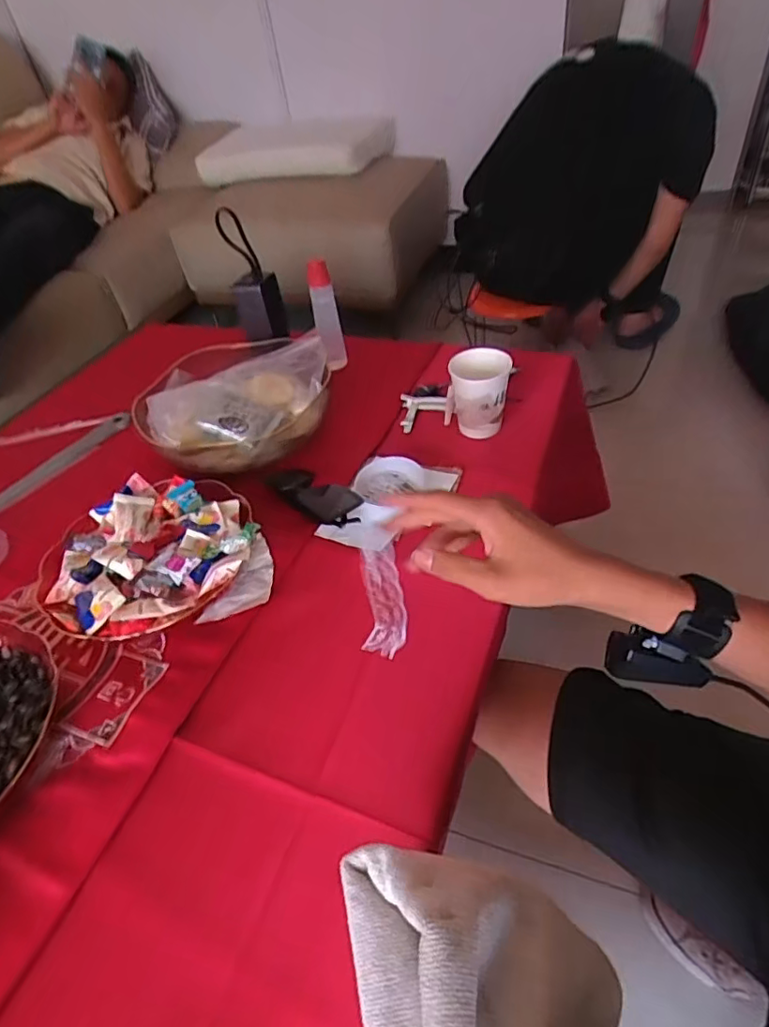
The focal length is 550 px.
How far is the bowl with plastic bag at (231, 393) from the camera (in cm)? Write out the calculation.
Endpoints: (132, 423), (329, 392)
Real size ≈ 23.9 cm
Apparent size = √((329 - 132)² + (423 - 392)²) = 199 px
Depth = focal length × real size / apparent size = 550 × 23.9 / 199 = 66.1 cm
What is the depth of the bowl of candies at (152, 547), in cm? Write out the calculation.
Endpoints: (60, 557), (250, 557)
Real size ≈ 18.5 cm
Apparent size = 250 - 60 = 190 px
Depth = focal length × real size / apparent size = 550 × 18.5 / 190 = 53.6 cm
